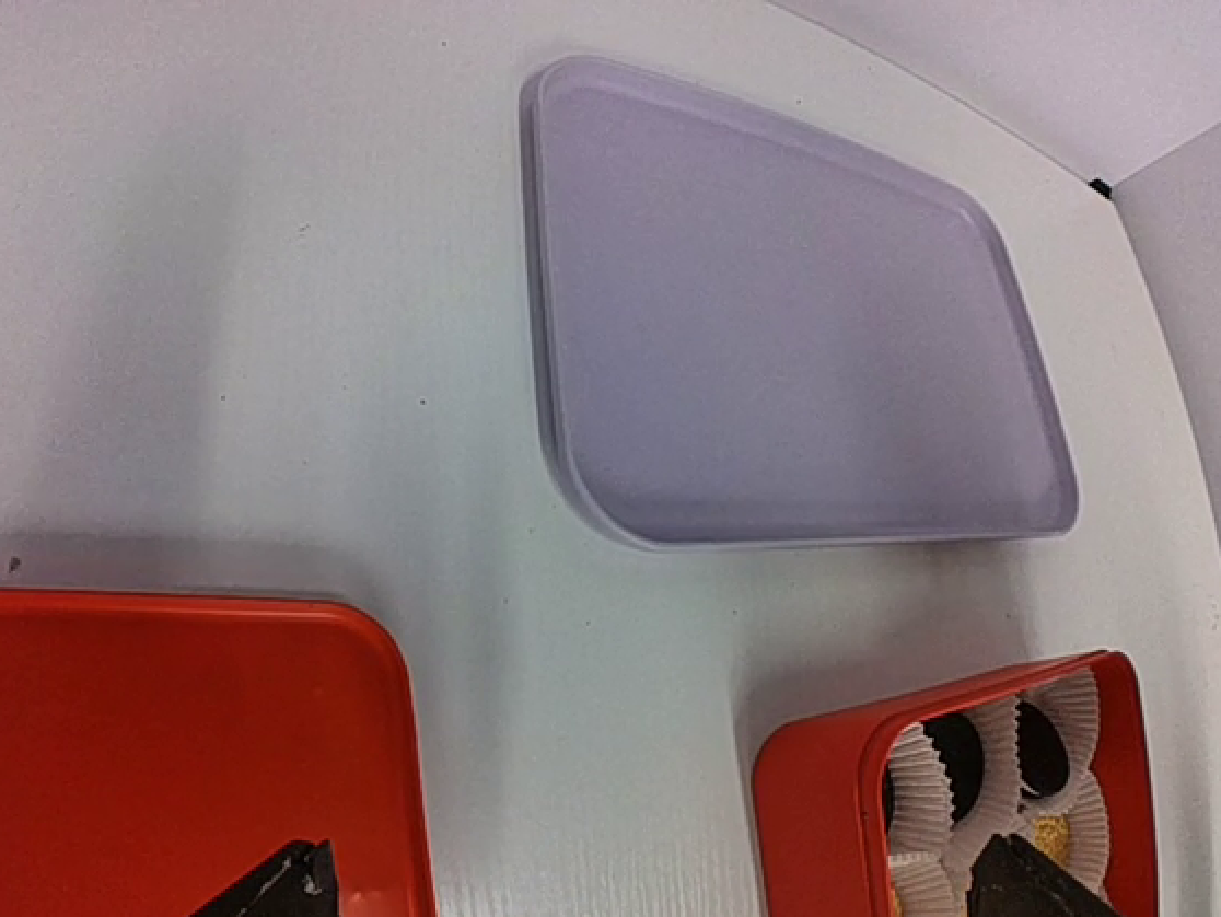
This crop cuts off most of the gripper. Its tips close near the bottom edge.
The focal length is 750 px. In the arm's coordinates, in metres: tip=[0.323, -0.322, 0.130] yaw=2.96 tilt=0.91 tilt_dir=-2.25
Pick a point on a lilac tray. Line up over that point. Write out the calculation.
Lilac tray: pixel (791, 355)
Going straight down, the gripper lands at: (429, 816)
Gap right in the picture ≈ 0.133 m
Gap up in the picture ≈ 0.180 m
Picture right, in the arm's axes = (cos(yaw), sin(yaw)) = (cos(2.96), sin(2.96)) = (-0.984, 0.181)
Picture up, in the arm's axes = (-sin(yaw), cos(yaw)) = (-0.181, -0.984)
Move = gap right × picture right + gap up × picture up = 0.133 × (-0.984, 0.181) + 0.180 × (-0.181, -0.984) = (-0.163, -0.153) m
Target = tip + move = (0.323, -0.322) + (-0.163, -0.153) = (0.160, -0.475) m
Length of the move = √((-0.163)² + (-0.153)²) = 0.224 m
Already lined up (within 0.02 m)? 0.224 ≥ 0.02, so no
